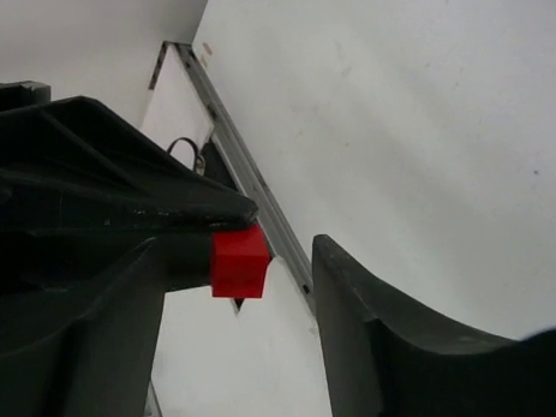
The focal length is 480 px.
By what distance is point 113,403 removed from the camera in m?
0.09

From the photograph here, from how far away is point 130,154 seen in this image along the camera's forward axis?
17.2 cm

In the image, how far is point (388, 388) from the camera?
0.07 m

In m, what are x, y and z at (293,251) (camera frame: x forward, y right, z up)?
(0.492, 0.016, -0.044)

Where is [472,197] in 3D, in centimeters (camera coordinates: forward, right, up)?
(32.7, 13.2, 0.8)

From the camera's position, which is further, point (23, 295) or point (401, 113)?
point (401, 113)

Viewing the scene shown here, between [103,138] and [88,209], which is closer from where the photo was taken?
[88,209]

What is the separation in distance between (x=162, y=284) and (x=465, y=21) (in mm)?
285

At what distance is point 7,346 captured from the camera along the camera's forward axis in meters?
0.07

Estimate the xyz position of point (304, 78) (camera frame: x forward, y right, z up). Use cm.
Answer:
(46.4, 2.6, 12.8)

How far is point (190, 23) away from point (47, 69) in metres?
0.23

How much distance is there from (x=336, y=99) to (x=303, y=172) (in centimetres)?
8.3

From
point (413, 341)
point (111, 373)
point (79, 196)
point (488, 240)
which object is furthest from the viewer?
point (488, 240)

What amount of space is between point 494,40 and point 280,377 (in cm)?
38.8

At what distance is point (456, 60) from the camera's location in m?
0.33

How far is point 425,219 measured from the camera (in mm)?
359

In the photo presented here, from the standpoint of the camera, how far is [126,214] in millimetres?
138

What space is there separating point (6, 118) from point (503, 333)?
12.15 inches

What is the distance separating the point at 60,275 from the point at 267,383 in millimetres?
443

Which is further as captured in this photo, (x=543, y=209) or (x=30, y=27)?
(x=30, y=27)

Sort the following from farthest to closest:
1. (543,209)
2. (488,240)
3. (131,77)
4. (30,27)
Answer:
(131,77) > (30,27) > (488,240) > (543,209)

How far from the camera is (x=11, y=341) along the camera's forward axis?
0.232ft

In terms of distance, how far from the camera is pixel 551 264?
0.948 feet
